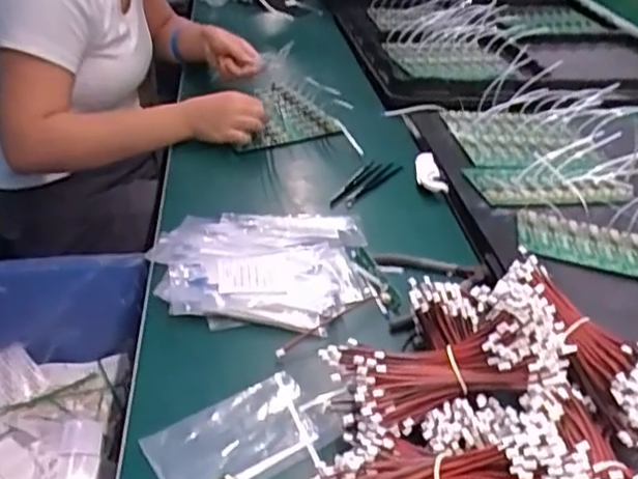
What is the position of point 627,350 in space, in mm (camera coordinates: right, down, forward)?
(228, 82, 483)

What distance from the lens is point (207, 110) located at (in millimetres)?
840

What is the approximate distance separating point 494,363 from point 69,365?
690 mm

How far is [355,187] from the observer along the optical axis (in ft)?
2.603

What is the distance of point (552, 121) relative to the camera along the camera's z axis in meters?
0.866

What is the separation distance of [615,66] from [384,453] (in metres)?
1.135

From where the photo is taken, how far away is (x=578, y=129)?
33.88 inches

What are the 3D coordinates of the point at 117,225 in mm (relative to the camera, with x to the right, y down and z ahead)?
(-295, -20, 955)

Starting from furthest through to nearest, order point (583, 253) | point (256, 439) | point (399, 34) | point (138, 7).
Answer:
point (399, 34) > point (138, 7) > point (583, 253) > point (256, 439)

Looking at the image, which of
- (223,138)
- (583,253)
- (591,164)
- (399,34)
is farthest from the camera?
(399,34)

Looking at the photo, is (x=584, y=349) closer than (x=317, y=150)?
Yes

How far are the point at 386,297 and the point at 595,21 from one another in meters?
1.046

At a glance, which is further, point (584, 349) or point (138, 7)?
point (138, 7)

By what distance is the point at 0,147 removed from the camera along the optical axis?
0.927m

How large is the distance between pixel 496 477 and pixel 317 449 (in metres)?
0.138

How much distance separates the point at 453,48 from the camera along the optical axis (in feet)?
3.680

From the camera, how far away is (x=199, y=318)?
588 millimetres

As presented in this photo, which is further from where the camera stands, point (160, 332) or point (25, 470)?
point (25, 470)

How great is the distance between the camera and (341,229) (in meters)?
0.706

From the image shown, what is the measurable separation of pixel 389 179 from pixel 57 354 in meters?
0.533

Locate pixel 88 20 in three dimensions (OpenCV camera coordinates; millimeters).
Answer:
(-286, -272, 809)

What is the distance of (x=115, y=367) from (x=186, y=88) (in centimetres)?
46.7

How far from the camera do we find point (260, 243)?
0.673m
